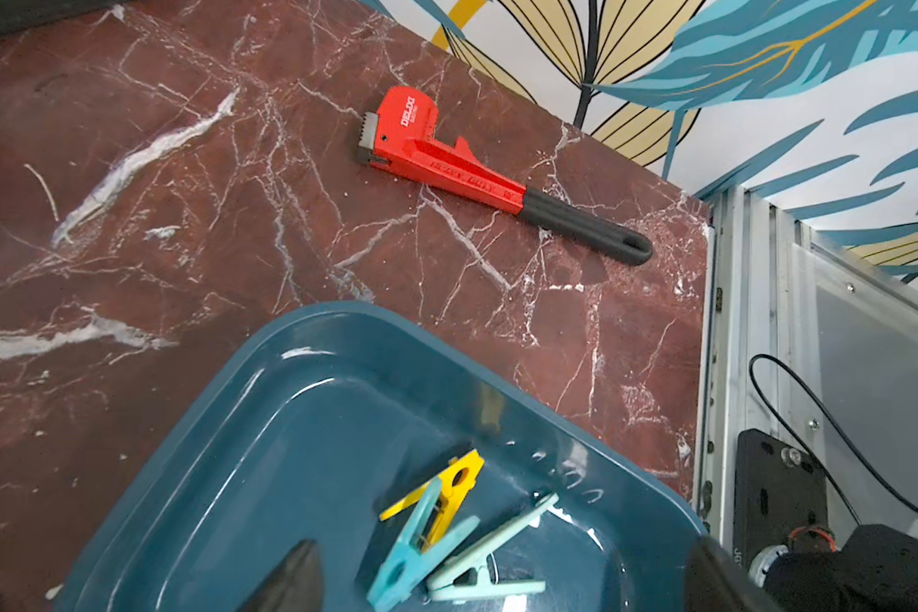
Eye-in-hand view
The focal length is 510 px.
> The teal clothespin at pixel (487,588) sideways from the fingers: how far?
Left 0.008 meters
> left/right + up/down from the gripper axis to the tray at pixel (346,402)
Left 0.081 meters / down 0.087 meters
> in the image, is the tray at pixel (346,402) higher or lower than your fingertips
Higher
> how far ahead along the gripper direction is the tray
0.143 meters
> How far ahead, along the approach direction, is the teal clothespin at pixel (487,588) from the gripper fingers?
0.092 meters
